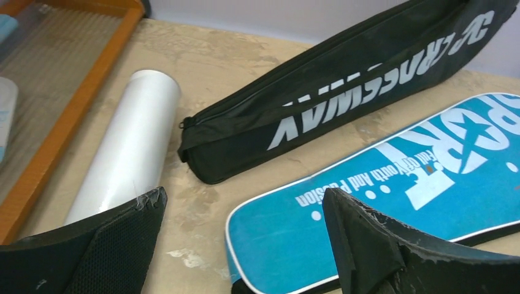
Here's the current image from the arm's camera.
1. Distance, please: fingertips to the blue cover at [436, 177]. Answer in cm. Reply in plain English.
Measured at the fingertips, my distance to the blue cover at [436, 177] is 30.2 cm.
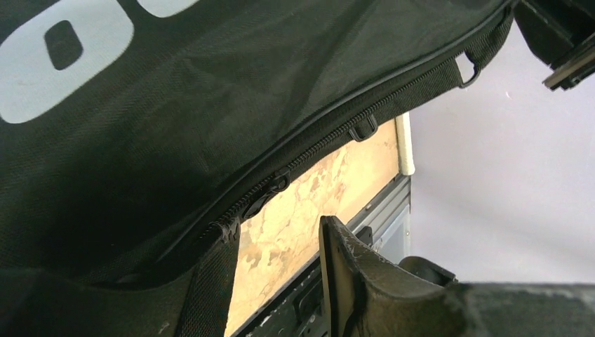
2. Distance, please: fingertips to the black cover at [168, 98]. Answer in cm. Reply in plain English.
Measured at the fingertips, my distance to the black cover at [168, 98] is 8.2 cm.
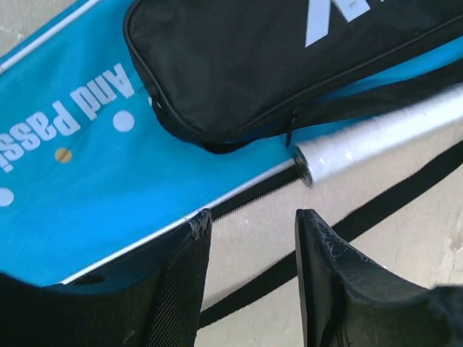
3. Distance, please: fingertips to the black cover at [237, 63]. Answer in cm. Reply in plain English.
Measured at the fingertips, my distance to the black cover at [237, 63] is 9.3 cm.
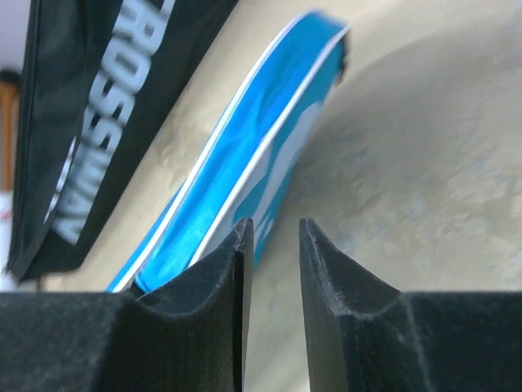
4. Distance, please: fingertips to the blue cover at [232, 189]. Answer in cm. Reply in plain English.
Measured at the fingertips, my distance to the blue cover is 4.0 cm.
